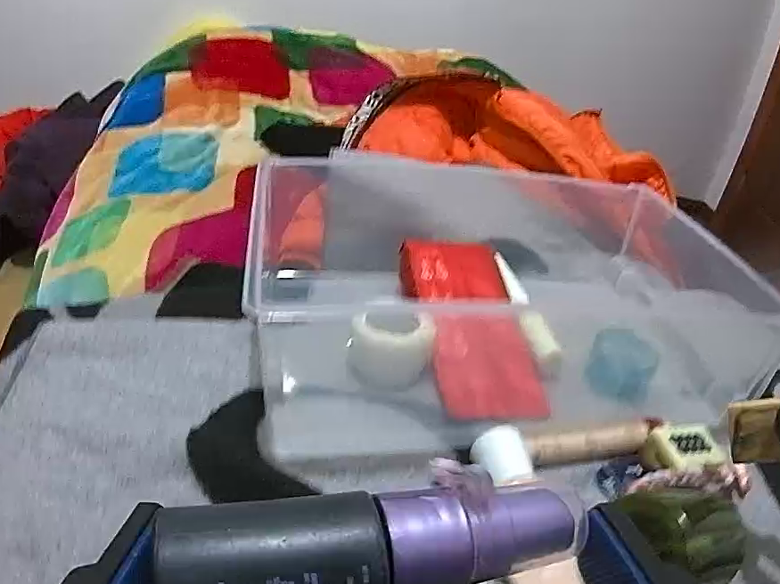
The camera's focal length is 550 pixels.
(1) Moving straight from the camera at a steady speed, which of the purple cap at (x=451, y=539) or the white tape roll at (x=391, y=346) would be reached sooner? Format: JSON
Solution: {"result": "the purple cap"}
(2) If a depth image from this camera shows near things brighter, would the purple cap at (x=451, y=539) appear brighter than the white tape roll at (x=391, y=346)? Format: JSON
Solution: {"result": "yes"}
